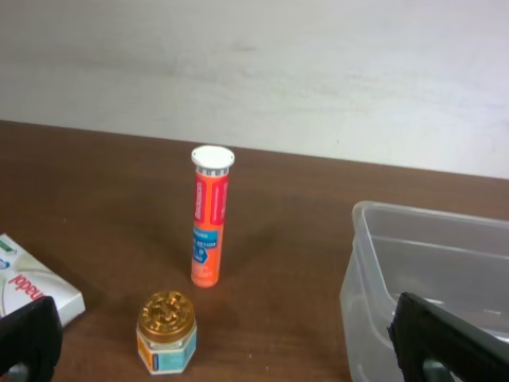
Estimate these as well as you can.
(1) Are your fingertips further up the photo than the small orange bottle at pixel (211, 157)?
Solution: No
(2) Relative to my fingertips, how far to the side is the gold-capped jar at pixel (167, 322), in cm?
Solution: 4.3 centimetres to the left
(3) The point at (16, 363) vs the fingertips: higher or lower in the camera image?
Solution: Lower
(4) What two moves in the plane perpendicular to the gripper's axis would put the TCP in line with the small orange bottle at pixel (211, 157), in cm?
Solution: 1.5 centimetres to the left, then 2.5 centimetres down
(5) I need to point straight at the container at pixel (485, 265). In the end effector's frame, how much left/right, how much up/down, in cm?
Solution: 23.9 centimetres to the right, then 13.1 centimetres down
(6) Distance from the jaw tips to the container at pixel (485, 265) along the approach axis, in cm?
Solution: 18.6 centimetres
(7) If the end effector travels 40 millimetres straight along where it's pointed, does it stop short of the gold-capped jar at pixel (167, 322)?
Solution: Yes
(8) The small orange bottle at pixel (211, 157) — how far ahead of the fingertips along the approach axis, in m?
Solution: 0.191 metres
